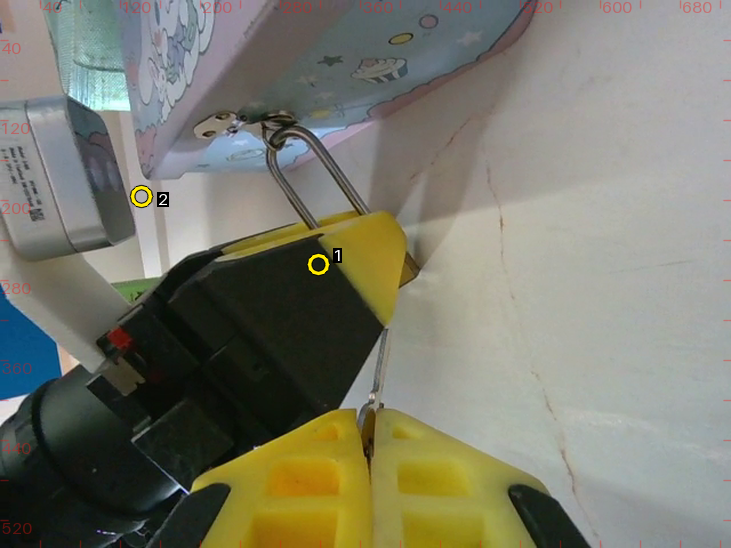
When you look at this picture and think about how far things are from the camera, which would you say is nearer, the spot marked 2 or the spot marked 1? spot marked 1
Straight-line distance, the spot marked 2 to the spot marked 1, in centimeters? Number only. 58
